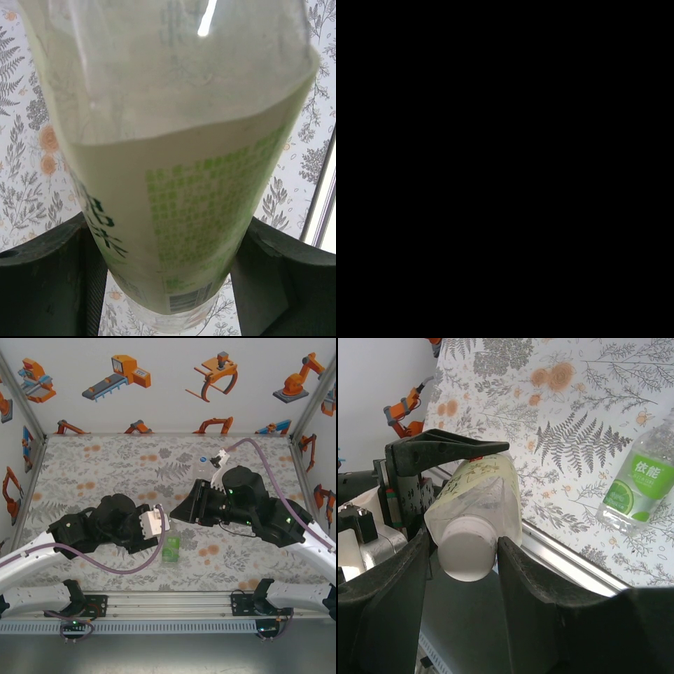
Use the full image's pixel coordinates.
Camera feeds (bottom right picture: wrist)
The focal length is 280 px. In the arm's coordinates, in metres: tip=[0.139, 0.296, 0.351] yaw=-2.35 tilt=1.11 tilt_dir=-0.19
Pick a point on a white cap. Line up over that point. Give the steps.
White cap: at (464, 555)
Going straight down, the gripper lands at: (461, 540)
Offset right in the picture ≈ 0.008 m
Offset up in the picture ≈ -0.006 m
Picture right, in the arm's axes = (cos(yaw), sin(yaw)) = (cos(-2.35), sin(-2.35)) = (-0.703, -0.711)
Picture up, in the arm's axes = (-sin(yaw), cos(yaw)) = (0.711, -0.703)
Move = offset right · picture right + offset up · picture up = 0.008 · (-0.703, -0.711) + (-0.006) · (0.711, -0.703) = (-0.010, -0.001) m
Goal = tip + move = (0.139, 0.296) + (-0.010, -0.001) = (0.129, 0.295) m
Distance to move = √((-0.010)² + (-0.001)²) = 0.010 m
Lined up before the move (within 0.02 m)? 0.010 < 0.02, so yes
